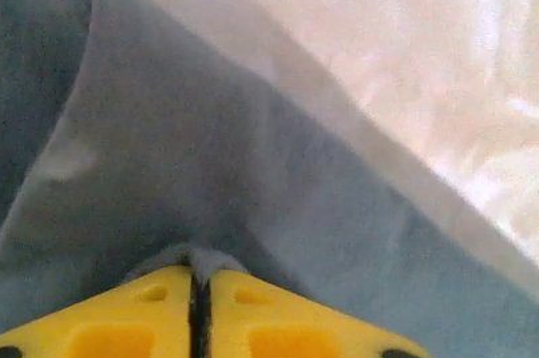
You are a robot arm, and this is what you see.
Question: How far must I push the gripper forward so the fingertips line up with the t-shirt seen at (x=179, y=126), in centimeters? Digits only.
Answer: 3

